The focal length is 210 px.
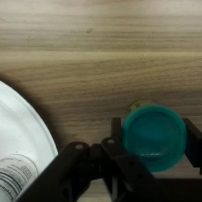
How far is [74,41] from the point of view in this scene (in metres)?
0.192

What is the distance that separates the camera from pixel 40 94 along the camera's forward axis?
20.6 cm

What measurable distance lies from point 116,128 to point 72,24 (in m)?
0.105

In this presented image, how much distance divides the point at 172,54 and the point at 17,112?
152 mm

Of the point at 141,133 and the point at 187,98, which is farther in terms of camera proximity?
the point at 187,98

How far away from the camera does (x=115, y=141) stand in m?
0.123

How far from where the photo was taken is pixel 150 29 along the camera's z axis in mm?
184

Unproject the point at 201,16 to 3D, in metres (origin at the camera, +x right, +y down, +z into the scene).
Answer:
(0.089, -0.075, 0.178)

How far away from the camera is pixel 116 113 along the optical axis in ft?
0.674

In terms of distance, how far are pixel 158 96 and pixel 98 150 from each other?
3.97 inches

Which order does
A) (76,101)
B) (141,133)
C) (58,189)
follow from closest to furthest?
(58,189) < (141,133) < (76,101)

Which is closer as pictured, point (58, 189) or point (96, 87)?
point (58, 189)

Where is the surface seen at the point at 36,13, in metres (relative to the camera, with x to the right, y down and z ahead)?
(-0.057, -0.078, 0.188)

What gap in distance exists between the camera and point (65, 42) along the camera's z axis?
192mm

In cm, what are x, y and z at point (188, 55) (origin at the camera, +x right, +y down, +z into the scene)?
(8.1, -4.2, 18.7)

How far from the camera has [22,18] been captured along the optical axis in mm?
190

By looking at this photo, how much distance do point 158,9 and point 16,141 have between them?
18.9cm

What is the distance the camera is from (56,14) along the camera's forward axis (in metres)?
0.187

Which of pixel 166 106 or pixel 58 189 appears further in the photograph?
pixel 166 106

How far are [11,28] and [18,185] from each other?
0.141m

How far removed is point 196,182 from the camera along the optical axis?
9.1 centimetres

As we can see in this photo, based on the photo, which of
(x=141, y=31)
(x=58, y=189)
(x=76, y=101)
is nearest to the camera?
(x=58, y=189)

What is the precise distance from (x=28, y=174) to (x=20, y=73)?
3.88 inches
